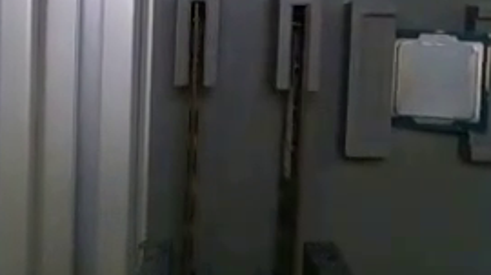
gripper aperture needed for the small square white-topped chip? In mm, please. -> about 31 mm
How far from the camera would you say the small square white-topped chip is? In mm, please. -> about 265 mm
